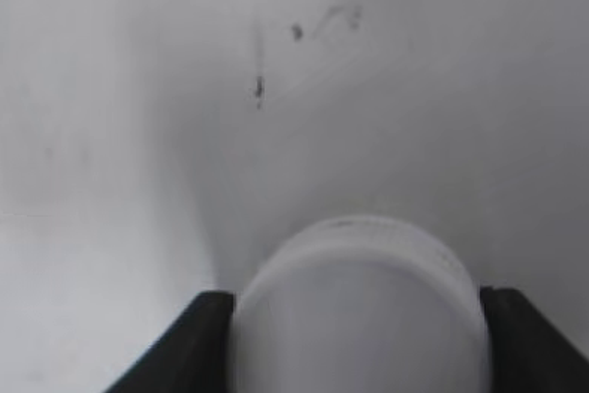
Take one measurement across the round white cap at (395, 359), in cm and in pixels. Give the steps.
Real span ≈ 3.8 cm
Endpoints: (227, 359), (491, 359)
Span in the image = 491 − 227 = 264 px
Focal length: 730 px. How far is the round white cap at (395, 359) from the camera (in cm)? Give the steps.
Depth = focal length × real span / span in the image = 730 × 3.8 / 264 = 10.5 cm
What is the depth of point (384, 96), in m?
0.112
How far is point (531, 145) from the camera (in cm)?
11.4
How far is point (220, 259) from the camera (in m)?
0.124
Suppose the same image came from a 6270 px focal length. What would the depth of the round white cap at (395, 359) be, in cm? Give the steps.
Depth = focal length × real span / span in the image = 6270 × 3.8 / 264 = 90.2 cm
